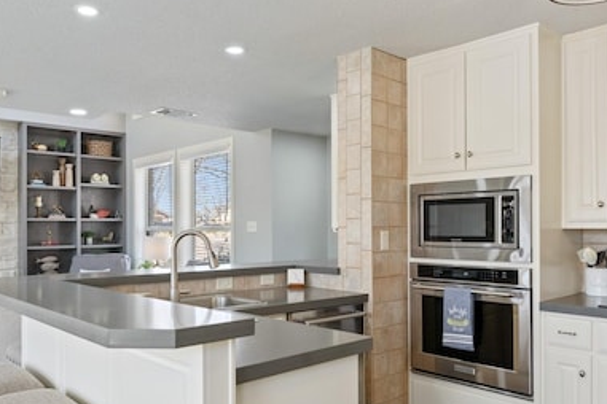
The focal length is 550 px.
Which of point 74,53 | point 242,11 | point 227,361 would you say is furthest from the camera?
point 74,53

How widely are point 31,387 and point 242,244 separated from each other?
4166 millimetres

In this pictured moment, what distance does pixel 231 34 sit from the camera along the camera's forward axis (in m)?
3.01

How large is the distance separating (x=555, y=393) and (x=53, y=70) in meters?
3.50

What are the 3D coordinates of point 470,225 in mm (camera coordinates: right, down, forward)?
(930, 138, 3159)

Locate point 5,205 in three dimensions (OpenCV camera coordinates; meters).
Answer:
(-3.77, 0.05, 6.78)

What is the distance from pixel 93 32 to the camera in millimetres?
2937

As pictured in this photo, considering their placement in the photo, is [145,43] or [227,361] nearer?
[227,361]

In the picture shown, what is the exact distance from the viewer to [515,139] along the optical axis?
9.84ft

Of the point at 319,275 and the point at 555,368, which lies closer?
the point at 555,368

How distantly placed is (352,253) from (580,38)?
5.42ft

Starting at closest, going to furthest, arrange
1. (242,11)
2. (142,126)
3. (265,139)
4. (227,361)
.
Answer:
(227,361), (242,11), (265,139), (142,126)

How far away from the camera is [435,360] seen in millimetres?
3249

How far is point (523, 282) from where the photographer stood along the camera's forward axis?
2915mm

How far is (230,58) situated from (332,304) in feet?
5.22

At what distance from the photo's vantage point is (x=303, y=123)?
545cm

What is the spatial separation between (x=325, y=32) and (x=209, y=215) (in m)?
3.92

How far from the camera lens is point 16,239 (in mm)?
6800

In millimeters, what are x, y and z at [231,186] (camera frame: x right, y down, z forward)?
(-815, -160, 6213)

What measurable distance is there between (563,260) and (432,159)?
91 cm

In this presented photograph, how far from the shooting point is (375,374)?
10.4 feet

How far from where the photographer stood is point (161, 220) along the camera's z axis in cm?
738

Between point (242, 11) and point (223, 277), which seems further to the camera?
point (223, 277)
